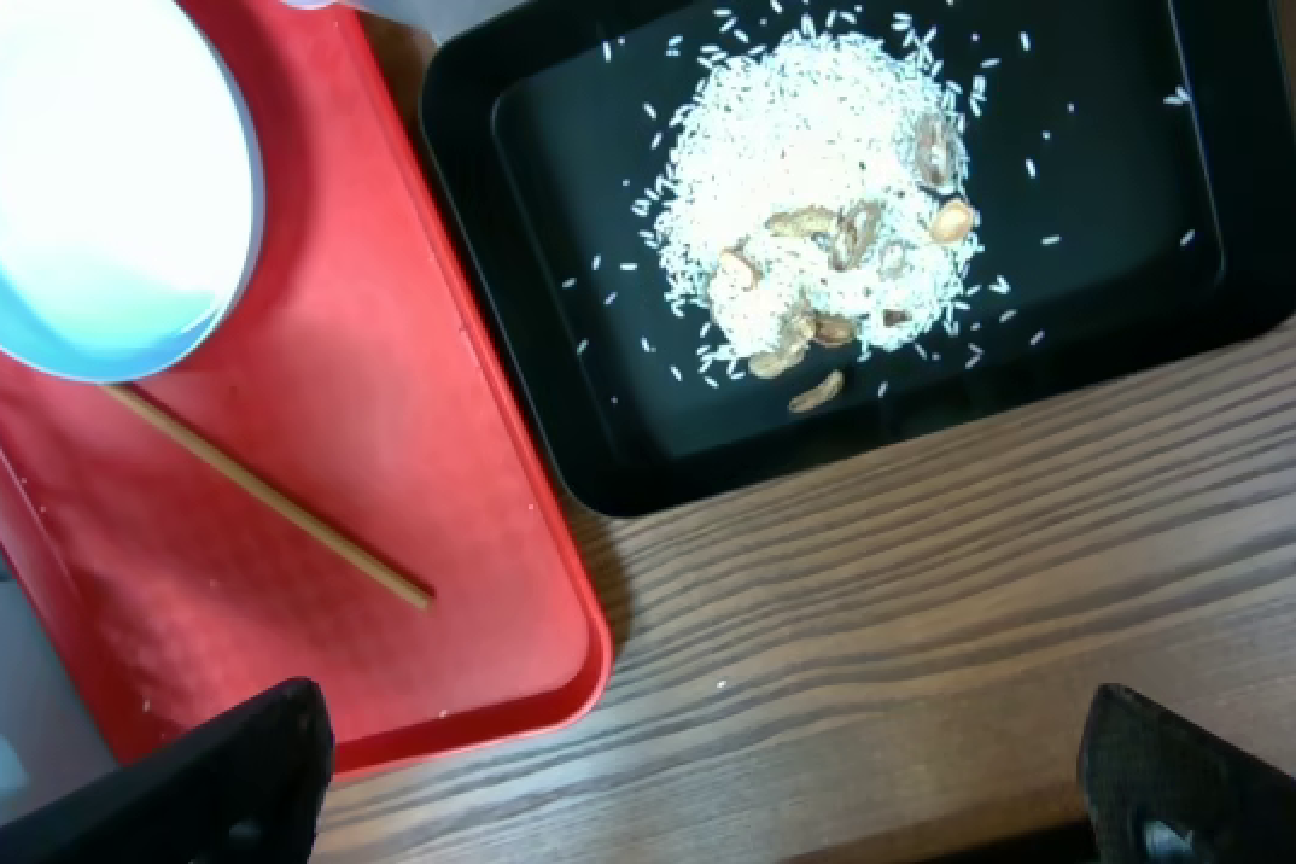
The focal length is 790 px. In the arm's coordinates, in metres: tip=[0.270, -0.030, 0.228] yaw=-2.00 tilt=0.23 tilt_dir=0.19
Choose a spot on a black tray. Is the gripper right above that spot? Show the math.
Black tray: at (1159, 170)
Spot straight below the gripper: (787, 384)
Gap right in the picture ~ 0.132 m
Gap up in the picture ~ 0.082 m
Picture right, in the arm's axes = (cos(yaw), sin(yaw)) = (cos(-2.00), sin(-2.00)) = (-0.416, -0.909)
Picture up, in the arm's axes = (-sin(yaw), cos(yaw)) = (0.909, -0.416)
Move = gap right * picture right + gap up * picture up = 0.132 * (-0.416, -0.909) + 0.082 * (0.909, -0.416) = (0.020, -0.154) m
New position = tip + move = (0.270, -0.030) + (0.020, -0.154) = (0.290, -0.184) m
Distance to move = sqrt(0.020**2 + (-0.154)**2) = 0.155 m
Lined up (within 0.02 m)? 0.155 >= 0.02, so no
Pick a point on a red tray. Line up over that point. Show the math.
Red tray: at (343, 389)
Spot straight below the gripper: (787, 384)
Gap right in the picture ~ -0.200 m
Gap up in the picture ~ -0.009 m
Picture right, in the arm's axes = (cos(yaw), sin(yaw)) = (cos(-2.00), sin(-2.00)) = (-0.416, -0.909)
Picture up, in the arm's axes = (-sin(yaw), cos(yaw)) = (0.909, -0.416)
Move = gap right * picture right + gap up * picture up = -0.200 * (-0.416, -0.909) + (-0.009) * (0.909, -0.416) = (0.075, 0.186) m
New position = tip + move = (0.270, -0.030) + (0.075, 0.186) = (0.345, 0.156) m
Distance to move = sqrt(0.075**2 + 0.186**2) = 0.201 m
Lined up before the move (within 0.02 m)? 0.201 >= 0.02, so no
